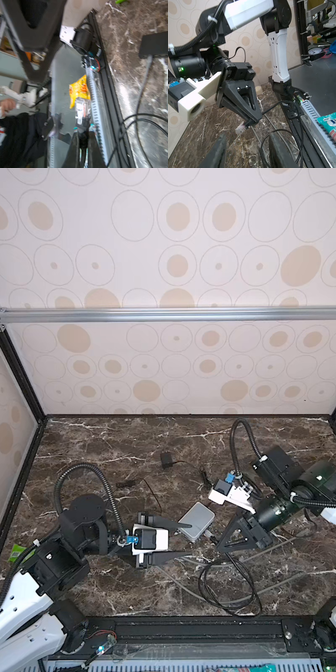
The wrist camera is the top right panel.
**Question:** Advance the TCP 0.061 metres along its approach direction: would it remain short of the white bracket located at <190, 101>? (Y/N)
**Answer:** N.

**Question:** Q: lateral offset of the green lamp located at <182, 68> from the end effector's fingertips. Use m.
**Answer:** Probably 0.14 metres left.

**Question:** how far ahead along the gripper direction is the green lamp located at <182, 68>
Use m.
**Answer:** I'd say 0.13 metres.

**Question:** Give the lateral move that would center the gripper on the white bracket located at <190, 101>. Use m.
**Answer:** It comes to 0.08 metres left.

